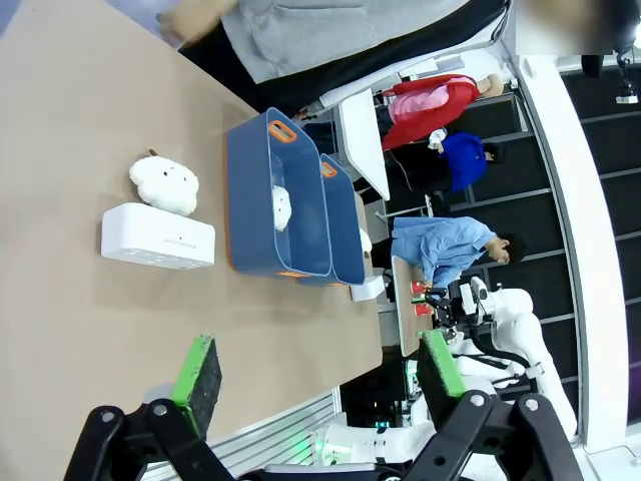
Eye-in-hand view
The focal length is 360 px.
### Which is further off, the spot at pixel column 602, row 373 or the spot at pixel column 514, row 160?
spot at pixel column 514, row 160

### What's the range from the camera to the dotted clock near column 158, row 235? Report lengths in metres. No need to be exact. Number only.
0.4

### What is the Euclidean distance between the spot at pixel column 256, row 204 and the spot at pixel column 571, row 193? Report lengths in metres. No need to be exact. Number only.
4.2

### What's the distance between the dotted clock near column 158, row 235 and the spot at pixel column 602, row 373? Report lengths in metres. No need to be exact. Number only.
4.3

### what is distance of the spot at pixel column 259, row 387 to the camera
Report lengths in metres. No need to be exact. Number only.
0.6

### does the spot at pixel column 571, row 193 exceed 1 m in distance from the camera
yes

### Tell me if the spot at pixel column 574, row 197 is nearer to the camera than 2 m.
no

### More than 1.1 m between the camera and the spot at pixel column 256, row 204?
no

